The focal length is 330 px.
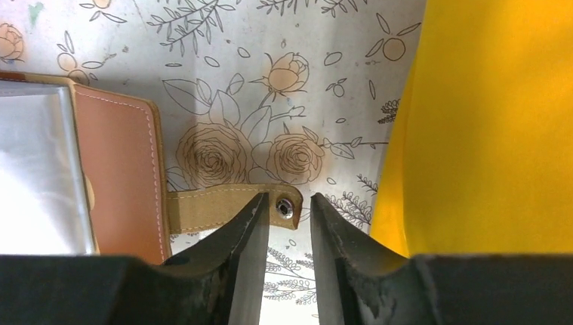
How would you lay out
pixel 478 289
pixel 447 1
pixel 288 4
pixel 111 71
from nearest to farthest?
pixel 478 289 < pixel 447 1 < pixel 288 4 < pixel 111 71

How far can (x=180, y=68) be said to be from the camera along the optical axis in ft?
0.499

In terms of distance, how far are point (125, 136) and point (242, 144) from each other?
0.051m

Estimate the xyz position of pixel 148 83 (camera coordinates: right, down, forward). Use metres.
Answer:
(-0.066, -0.038, 0.157)

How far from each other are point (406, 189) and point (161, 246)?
0.110 metres

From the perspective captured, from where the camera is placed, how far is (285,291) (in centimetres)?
18.3

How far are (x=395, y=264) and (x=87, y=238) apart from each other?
17.3cm

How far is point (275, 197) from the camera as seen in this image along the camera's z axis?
15.6 cm

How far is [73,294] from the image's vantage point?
31mm

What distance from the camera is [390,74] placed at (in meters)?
0.139

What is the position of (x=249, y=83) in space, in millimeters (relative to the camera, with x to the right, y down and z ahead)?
(-17, -36, 149)

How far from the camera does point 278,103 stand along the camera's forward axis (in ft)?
0.493

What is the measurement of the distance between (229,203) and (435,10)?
0.118 m

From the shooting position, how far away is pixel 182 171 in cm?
16.9

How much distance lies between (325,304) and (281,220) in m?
0.072

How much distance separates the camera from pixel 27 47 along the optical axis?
16.0 cm

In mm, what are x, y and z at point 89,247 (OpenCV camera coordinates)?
(-109, 47, 181)

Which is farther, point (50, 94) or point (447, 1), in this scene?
point (50, 94)

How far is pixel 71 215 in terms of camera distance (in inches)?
6.87

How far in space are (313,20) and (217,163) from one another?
81mm

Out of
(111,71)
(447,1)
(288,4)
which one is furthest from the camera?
(111,71)

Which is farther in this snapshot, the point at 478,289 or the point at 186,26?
the point at 186,26

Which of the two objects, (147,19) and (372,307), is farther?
(147,19)
